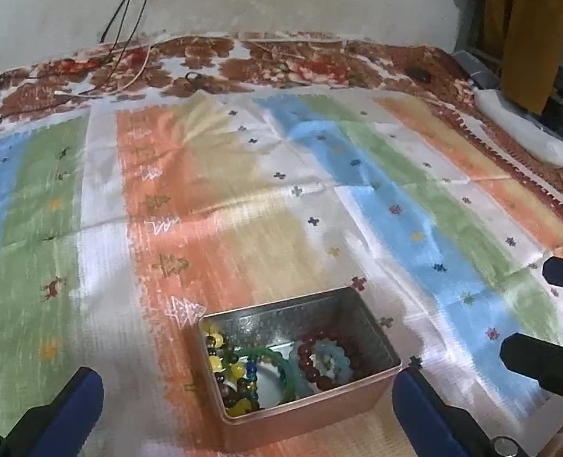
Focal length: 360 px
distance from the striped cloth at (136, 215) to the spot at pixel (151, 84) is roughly 19.9 inches
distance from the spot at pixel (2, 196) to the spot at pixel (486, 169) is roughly 37.6 inches
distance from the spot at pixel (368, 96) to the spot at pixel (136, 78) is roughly 24.0 inches
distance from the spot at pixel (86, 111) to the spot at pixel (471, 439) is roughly 32.1 inches
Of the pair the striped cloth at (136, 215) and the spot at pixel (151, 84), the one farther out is the spot at pixel (151, 84).
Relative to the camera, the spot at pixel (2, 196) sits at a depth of 17.1 inches.
